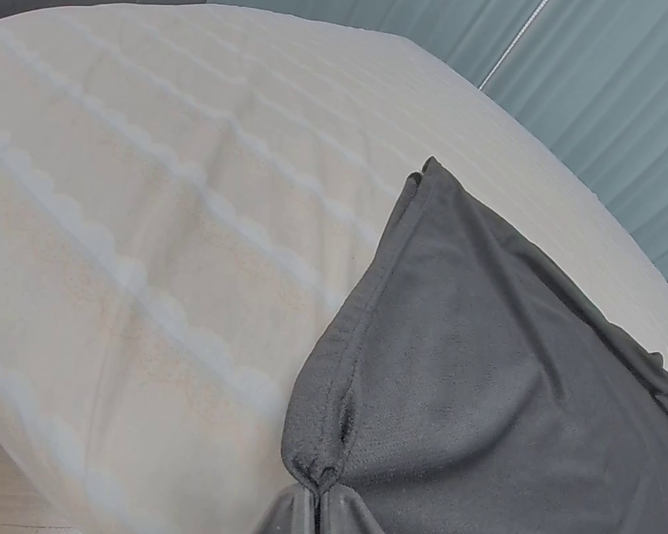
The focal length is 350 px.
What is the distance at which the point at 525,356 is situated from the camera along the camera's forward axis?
0.797ft

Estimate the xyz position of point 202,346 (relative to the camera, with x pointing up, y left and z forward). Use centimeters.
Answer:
(-3.6, 6.1, 15.2)

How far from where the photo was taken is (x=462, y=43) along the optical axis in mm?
1376

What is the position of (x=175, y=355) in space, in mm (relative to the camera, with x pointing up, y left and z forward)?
(-38, 71, 143)

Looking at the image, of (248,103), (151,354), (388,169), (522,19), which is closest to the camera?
(151,354)

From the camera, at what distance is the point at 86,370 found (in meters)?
0.12

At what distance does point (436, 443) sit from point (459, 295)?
0.12 meters

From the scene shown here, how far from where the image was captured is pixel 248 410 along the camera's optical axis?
14.3 centimetres

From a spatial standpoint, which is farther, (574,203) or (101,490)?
(574,203)

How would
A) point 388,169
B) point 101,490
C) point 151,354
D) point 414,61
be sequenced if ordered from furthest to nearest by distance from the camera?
point 414,61
point 388,169
point 151,354
point 101,490

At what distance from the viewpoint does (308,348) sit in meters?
0.18

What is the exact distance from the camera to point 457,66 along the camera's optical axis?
1434mm

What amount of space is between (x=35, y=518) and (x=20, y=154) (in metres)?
0.48

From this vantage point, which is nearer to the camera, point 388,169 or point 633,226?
point 388,169

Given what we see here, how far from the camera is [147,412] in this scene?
12.4cm

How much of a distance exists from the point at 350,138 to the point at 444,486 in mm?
318

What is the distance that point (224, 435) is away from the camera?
0.433ft

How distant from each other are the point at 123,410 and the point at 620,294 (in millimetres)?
731

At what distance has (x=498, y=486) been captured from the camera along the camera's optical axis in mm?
167

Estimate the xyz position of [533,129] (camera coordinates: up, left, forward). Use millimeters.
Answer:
(624, -879, 1396)

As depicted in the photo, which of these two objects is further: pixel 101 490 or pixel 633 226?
pixel 633 226

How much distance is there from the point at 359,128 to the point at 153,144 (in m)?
0.23

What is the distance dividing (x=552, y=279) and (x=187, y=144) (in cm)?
37.3
